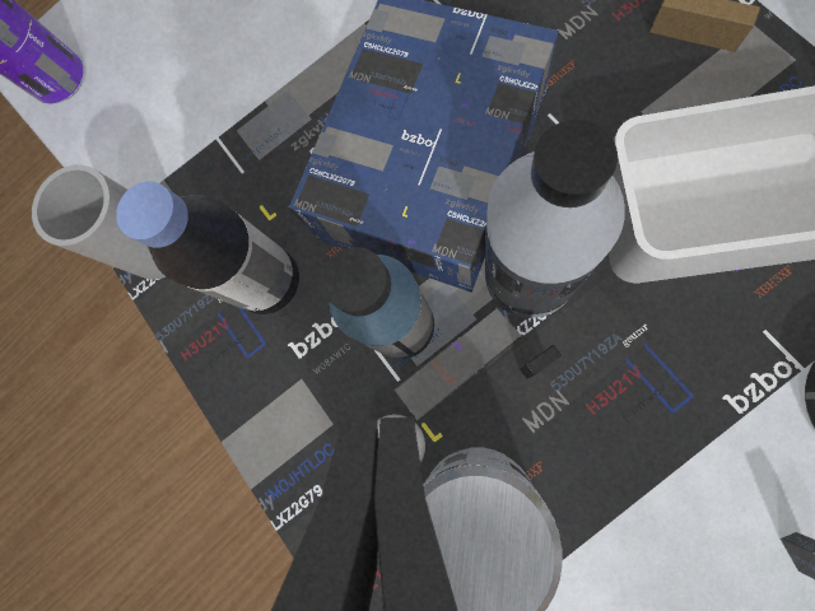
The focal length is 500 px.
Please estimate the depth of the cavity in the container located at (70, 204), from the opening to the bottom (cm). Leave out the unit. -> 8.6
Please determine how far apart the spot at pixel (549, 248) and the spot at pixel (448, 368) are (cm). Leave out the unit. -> 12.6
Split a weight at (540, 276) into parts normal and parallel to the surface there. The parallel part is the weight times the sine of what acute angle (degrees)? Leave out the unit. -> 88
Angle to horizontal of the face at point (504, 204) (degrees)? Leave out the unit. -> 62
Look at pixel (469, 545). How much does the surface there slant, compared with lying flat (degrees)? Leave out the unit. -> 0
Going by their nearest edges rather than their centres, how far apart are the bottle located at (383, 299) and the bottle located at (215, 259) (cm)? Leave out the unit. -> 6.0
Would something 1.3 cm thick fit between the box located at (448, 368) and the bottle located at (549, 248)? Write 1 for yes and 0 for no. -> 0
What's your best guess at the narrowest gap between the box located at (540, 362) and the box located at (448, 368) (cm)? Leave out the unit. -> 1.5
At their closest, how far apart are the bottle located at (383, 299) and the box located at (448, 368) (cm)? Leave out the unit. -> 1.2
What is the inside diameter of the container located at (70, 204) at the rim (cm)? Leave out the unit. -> 4.6
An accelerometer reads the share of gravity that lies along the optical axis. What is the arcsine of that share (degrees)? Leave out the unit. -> 76
